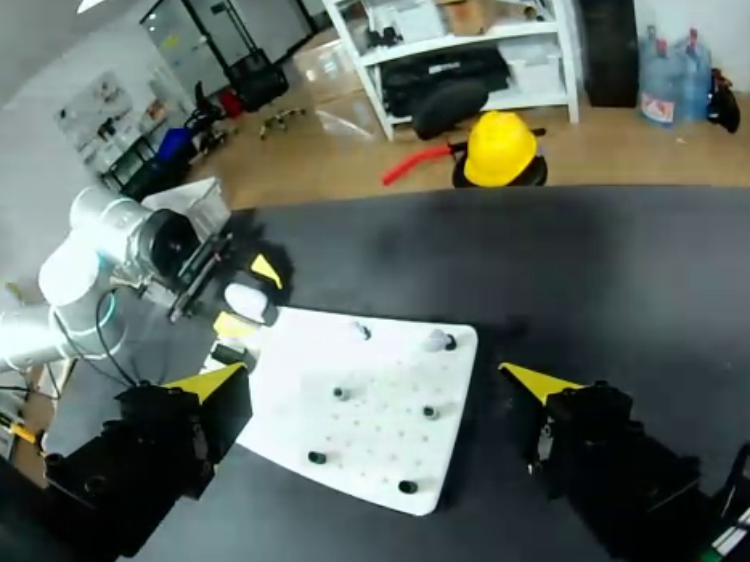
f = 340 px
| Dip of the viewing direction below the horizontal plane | 47° |
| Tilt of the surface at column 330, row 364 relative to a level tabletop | 0° |
